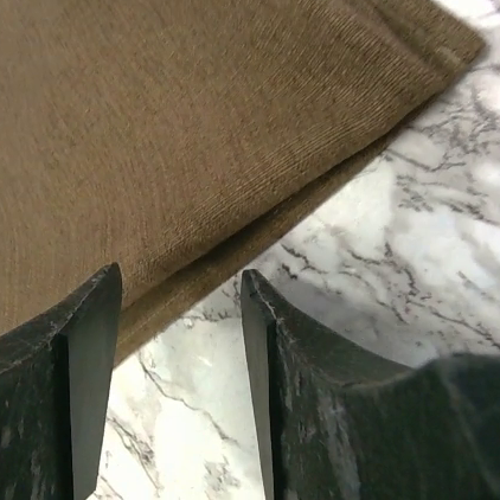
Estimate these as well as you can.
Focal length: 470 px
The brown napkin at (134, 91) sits 8.0 centimetres from the gripper's fingertips.
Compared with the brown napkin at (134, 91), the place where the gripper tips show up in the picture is lower.
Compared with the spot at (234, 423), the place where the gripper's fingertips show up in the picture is higher.
